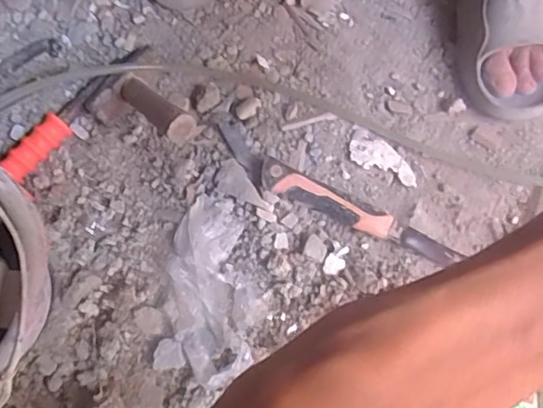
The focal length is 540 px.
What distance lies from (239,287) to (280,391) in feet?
1.358

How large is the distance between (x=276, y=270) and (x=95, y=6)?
40.4 cm

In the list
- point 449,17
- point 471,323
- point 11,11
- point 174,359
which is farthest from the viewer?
point 11,11

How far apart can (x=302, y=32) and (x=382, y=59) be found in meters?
0.100

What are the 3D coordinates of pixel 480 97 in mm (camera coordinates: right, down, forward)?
(228, -117, 592)

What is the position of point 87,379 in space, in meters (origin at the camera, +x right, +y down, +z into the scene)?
(-0.188, 0.180, 0.554)

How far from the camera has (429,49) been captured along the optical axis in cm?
63.2

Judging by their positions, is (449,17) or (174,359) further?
(449,17)

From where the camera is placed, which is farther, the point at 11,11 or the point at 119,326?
the point at 11,11

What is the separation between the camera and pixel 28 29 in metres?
0.687

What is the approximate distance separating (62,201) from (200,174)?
0.537ft

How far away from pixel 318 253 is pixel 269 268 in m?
0.055

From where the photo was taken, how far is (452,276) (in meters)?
0.183

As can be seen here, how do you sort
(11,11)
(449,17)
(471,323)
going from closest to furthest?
(471,323)
(449,17)
(11,11)

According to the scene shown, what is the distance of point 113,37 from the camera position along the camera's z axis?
669mm

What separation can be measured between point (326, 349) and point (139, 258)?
0.452 m

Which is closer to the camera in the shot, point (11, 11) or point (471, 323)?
point (471, 323)

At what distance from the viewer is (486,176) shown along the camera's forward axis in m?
0.591

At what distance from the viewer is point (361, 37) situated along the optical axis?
0.648 meters

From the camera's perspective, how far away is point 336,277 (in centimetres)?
56.6

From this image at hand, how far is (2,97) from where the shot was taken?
66.1 cm

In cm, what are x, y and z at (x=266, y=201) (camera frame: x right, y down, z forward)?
(-0.5, -0.3, 58.4)

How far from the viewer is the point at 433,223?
58.0cm
